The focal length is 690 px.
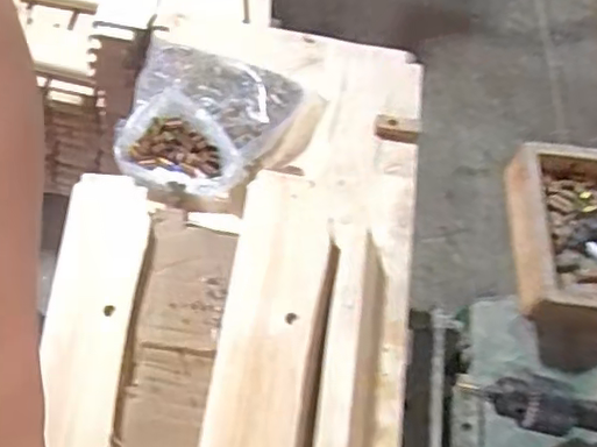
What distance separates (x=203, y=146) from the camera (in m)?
0.788

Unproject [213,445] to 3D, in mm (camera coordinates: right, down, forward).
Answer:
(-74, 191, 598)

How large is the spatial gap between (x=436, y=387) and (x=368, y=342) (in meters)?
0.133

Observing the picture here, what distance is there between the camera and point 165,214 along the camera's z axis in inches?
29.71

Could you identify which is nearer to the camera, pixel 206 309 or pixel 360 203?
pixel 206 309

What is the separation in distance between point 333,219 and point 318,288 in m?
0.094

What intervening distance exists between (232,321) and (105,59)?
597mm

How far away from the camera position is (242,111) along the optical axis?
81.6cm

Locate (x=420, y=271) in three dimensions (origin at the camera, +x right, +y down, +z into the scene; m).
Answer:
(0.284, 0.114, 1.709)

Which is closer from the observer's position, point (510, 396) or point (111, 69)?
point (510, 396)

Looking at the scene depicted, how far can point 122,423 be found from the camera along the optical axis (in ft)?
2.072

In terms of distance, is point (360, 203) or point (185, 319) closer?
point (185, 319)

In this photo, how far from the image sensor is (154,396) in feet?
2.128

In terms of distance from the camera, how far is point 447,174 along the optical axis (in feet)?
5.742

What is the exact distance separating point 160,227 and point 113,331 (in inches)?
5.27

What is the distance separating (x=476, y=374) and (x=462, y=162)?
1251mm

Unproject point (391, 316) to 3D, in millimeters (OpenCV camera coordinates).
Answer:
(94, 96, 747)

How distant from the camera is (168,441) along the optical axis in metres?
0.627

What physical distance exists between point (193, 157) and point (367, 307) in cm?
25.9

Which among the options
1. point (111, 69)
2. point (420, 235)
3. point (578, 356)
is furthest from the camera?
point (420, 235)

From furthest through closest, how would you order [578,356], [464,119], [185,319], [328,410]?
[464,119]
[578,356]
[185,319]
[328,410]

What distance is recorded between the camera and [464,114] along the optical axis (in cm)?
201.6

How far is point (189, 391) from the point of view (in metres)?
0.657
